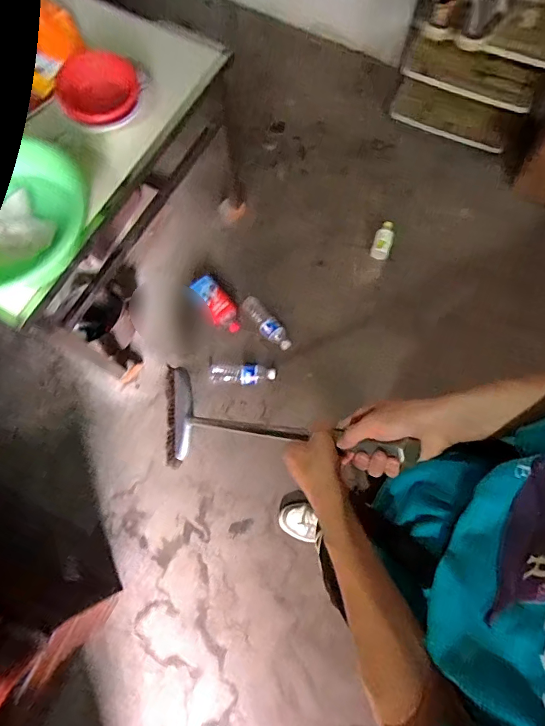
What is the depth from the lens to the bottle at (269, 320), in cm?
147.4
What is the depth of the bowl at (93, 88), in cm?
94.4
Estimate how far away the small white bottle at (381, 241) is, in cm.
154.9
